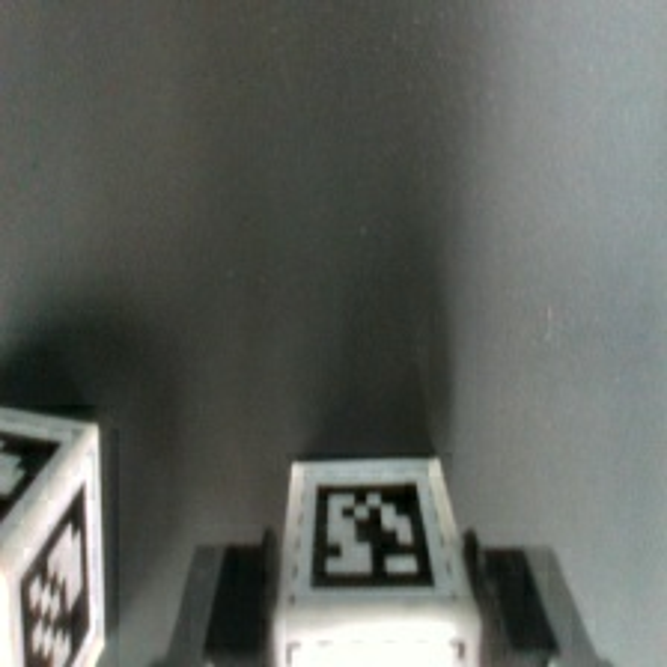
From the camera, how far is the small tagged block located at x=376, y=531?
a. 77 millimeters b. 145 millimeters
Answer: a
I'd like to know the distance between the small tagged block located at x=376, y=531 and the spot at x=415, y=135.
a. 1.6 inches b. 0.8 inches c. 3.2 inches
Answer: a
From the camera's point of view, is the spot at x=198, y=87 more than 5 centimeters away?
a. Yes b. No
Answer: a
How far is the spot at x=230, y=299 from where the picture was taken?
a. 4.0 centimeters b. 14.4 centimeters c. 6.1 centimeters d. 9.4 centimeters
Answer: d
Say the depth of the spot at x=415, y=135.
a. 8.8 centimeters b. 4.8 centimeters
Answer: a
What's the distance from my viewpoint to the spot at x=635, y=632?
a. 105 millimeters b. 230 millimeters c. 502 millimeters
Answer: a
